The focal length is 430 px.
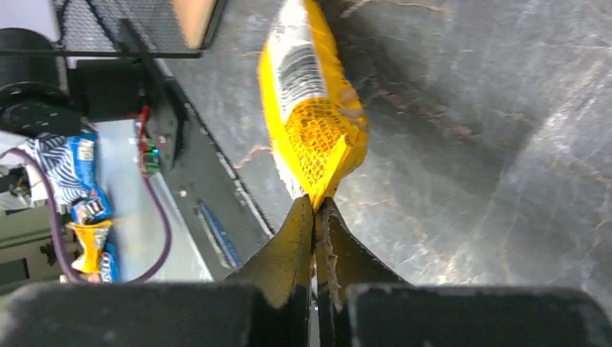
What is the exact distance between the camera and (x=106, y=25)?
542mm

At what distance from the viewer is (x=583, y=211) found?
124 millimetres

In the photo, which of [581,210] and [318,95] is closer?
[581,210]

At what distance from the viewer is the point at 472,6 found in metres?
0.141

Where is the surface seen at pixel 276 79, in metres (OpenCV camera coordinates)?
(-0.011, -0.037, 0.168)

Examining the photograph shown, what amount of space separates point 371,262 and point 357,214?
123mm

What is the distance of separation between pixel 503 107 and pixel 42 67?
369 millimetres

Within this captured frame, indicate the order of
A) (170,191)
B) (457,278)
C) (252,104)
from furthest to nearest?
(170,191) → (252,104) → (457,278)

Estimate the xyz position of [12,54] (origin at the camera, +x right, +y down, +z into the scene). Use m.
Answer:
(-0.241, -0.098, 0.353)

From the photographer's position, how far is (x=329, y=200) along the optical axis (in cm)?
13.4

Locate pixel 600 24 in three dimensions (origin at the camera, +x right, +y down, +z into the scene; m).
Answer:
(0.080, -0.041, 0.112)

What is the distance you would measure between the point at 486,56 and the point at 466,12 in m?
0.017

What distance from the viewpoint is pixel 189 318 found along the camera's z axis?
0.109ft

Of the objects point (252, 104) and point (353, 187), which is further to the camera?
point (252, 104)

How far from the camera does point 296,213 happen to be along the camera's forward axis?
123 mm

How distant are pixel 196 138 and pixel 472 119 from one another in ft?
0.880

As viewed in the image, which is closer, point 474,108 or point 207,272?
point 474,108

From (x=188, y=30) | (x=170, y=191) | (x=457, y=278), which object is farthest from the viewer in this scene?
(x=170, y=191)

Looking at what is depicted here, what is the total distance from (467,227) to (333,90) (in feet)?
0.235

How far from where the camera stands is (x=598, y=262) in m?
0.124

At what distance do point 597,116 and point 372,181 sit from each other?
0.321ft

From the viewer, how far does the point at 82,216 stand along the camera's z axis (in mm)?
786

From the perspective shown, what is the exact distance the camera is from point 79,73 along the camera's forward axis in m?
0.400
